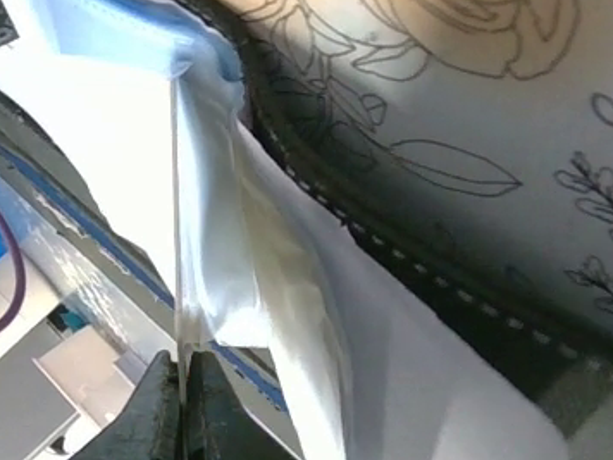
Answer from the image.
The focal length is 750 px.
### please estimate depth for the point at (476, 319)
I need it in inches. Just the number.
4.3

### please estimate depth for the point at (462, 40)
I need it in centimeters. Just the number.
8.4

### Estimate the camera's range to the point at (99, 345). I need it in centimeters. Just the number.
64.2

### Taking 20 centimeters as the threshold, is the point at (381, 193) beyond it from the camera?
no

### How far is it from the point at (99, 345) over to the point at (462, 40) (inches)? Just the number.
23.9

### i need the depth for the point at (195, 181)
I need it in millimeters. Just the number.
128

